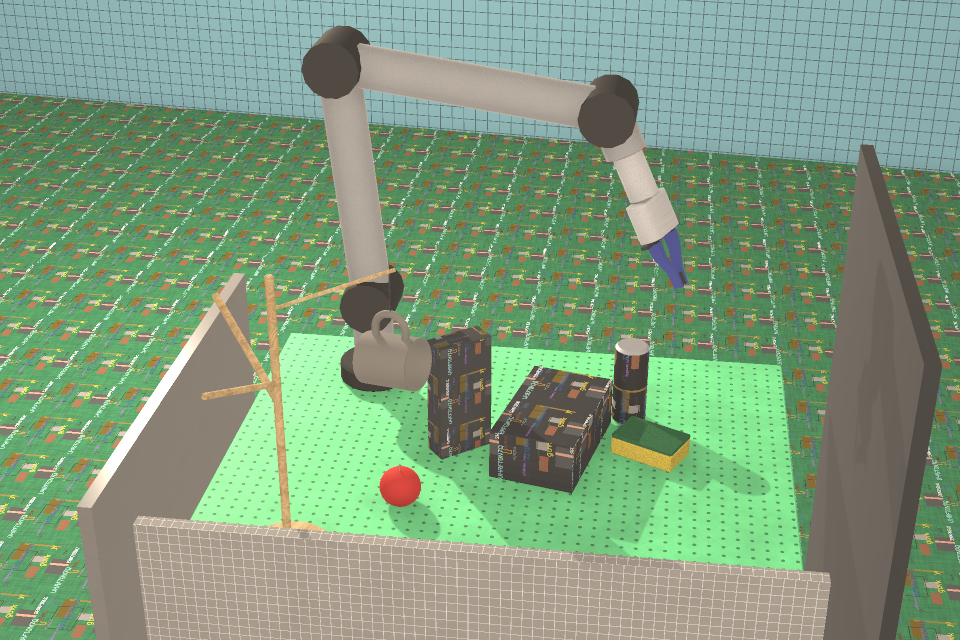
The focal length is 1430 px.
Which is nearest the camera out of the mug at (392, 356) and the can at (630, 379)?
Answer: Should be the mug.
Which of these is closer to the viewer: pixel (36, 453) or pixel (356, 118)?
Answer: It looks like pixel (356, 118) is nearer.
I want to know how far pixel (350, 170) is from the camera.
Answer: That's 2.21 metres.
between pixel (448, 320) and pixel (639, 391) which is further from camera
Answer: Farther: pixel (448, 320)
Any idea how far the box at (550, 429) is from the mug at (392, 356)?
Answer: 0.40 metres or so.
Nearer to camera: pixel (81, 242), or pixel (608, 413)?
Answer: Closer: pixel (608, 413)
